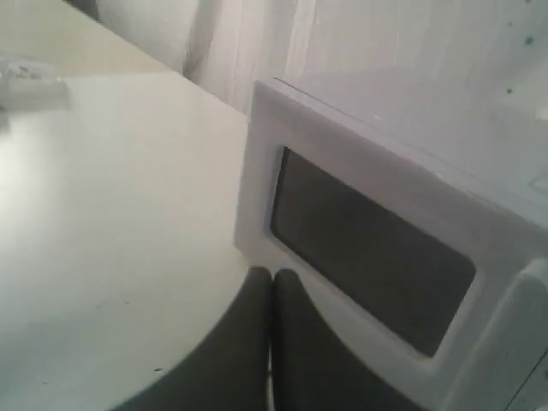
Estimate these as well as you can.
is the surface at <31, 176> closer than 30 cm to the camera
Return a boolean. False
The surface at <276, 227> is how far from the camera (cm)? Roughly is fine. Tell me briefly. 52 cm from the camera.
Which one's further back, the surface at <382, 291> or the surface at <297, 225>? Tell me briefly. The surface at <297, 225>, by depth.
Estimate the camera's range to the surface at <407, 331>. In cm, please. Roughly is fine. Tell me briefly. 40 cm or so.
How far into the scene is the surface at <214, 365>, counting from the camera (cm)? Roughly is fine. Tell me briefly. Around 7 cm.
Report the point-to-point distance between the surface at <31, 176> and the surface at <297, 225>. In cm, please. Roughly is fine. Tell me briefly. About 51 cm apart.
